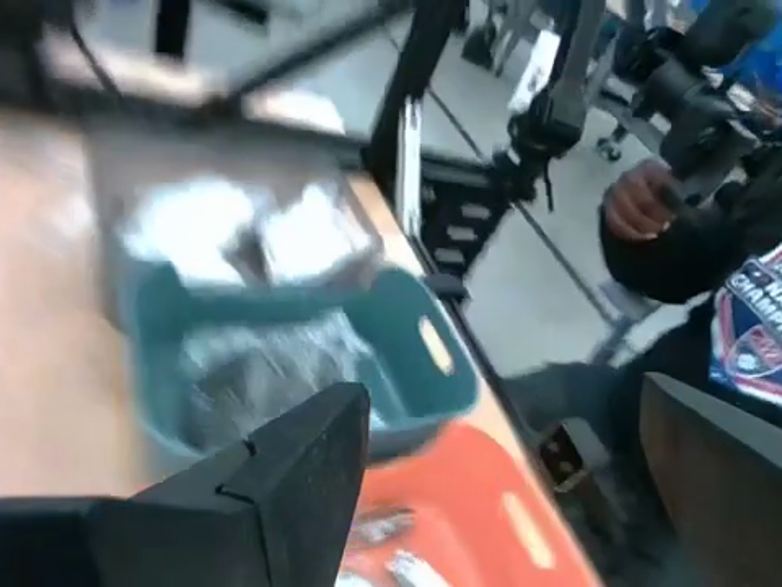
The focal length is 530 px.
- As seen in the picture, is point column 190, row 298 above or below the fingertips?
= above
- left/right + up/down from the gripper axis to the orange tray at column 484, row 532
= right by 0.3in and down by 7.8in
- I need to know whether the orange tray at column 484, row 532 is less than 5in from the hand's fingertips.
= nope
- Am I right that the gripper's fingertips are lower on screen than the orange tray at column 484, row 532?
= nope
